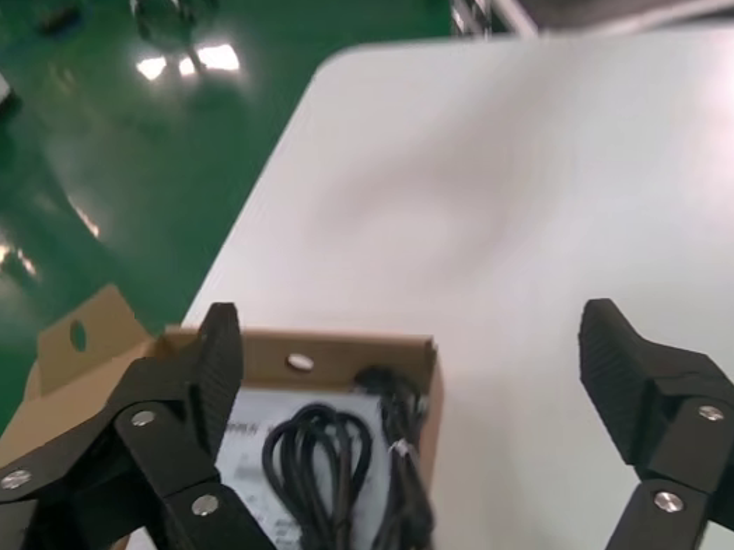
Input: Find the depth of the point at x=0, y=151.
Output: 231.2 cm
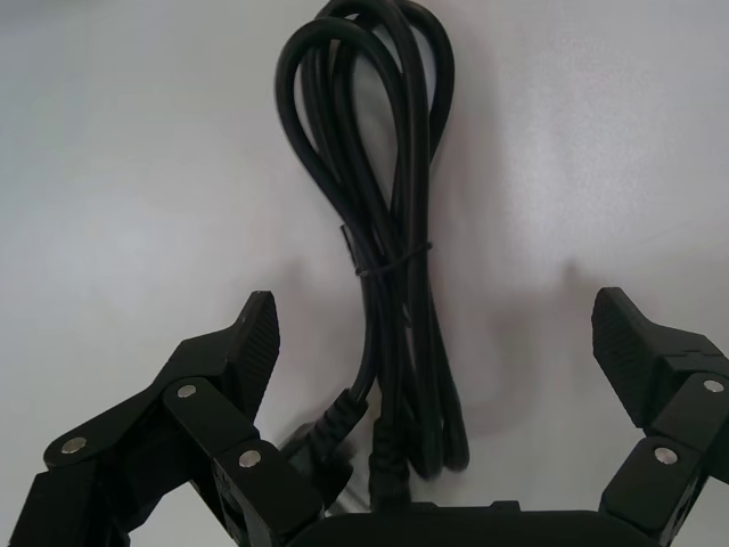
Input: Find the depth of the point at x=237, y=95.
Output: 18.8 cm
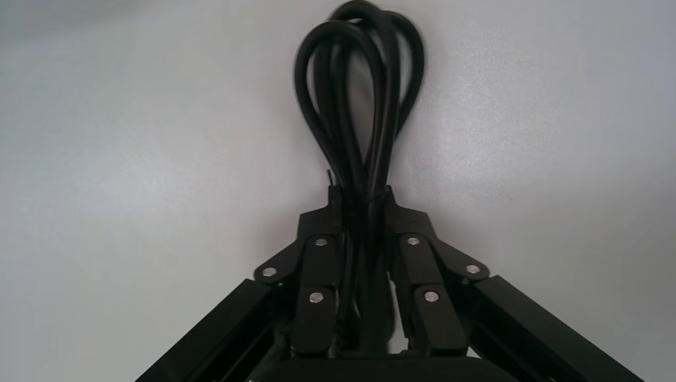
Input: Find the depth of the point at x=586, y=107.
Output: 16.9 cm
